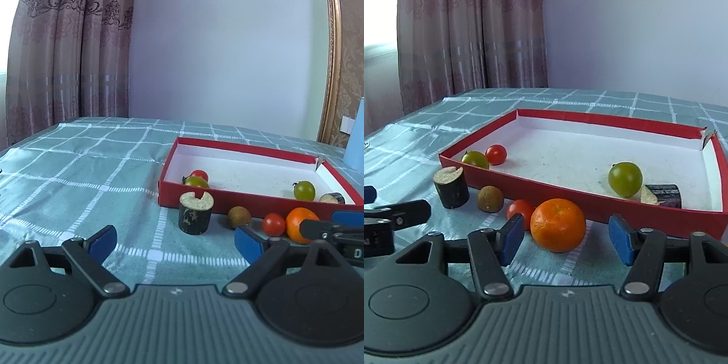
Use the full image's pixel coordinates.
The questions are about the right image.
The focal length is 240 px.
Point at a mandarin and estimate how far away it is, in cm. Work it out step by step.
Position in the image: (558, 225)
Edge pixels: (529, 225), (586, 225)
Span in the image = 586 - 529 = 57 px
Real span ~ 4.3 cm
Distance = focal length * real span / span in the image = 240 * 4.3 / 57 = 18.1 cm
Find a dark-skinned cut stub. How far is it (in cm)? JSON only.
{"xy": [452, 187], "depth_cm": 21.8}
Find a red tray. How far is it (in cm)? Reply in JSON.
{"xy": [633, 214], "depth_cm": 18.4}
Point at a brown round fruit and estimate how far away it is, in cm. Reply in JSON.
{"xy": [490, 198], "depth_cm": 21.5}
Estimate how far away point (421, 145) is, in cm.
37.3
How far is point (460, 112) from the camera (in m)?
0.53
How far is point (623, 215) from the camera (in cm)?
18.9
